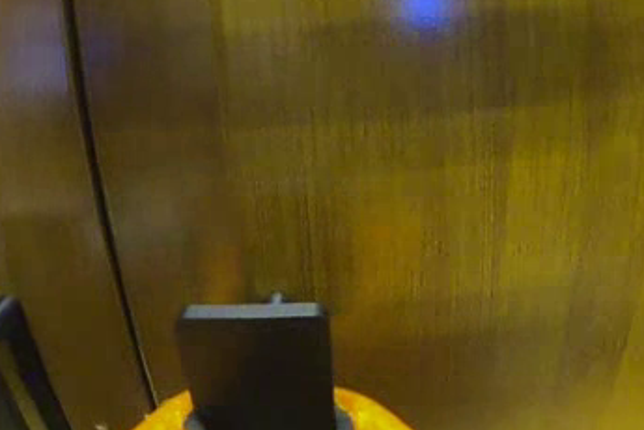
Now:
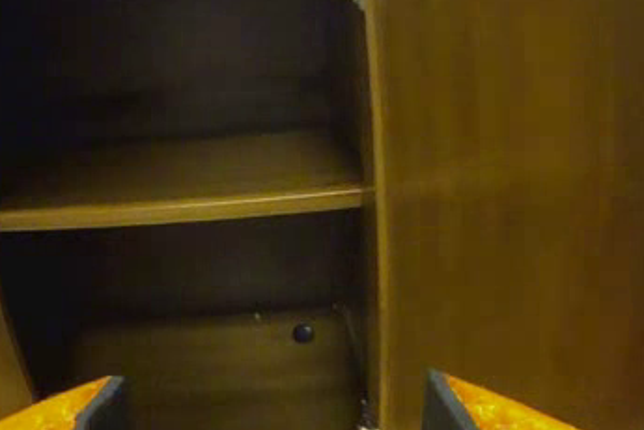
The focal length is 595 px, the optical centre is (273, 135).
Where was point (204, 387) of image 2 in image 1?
out of view
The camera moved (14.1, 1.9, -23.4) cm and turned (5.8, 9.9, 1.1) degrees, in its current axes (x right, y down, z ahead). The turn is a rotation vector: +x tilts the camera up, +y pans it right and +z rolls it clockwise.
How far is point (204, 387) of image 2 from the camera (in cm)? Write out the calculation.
Same point in image 1: out of view, so can't triangulate
Estimated depth ≈ 61.0 cm
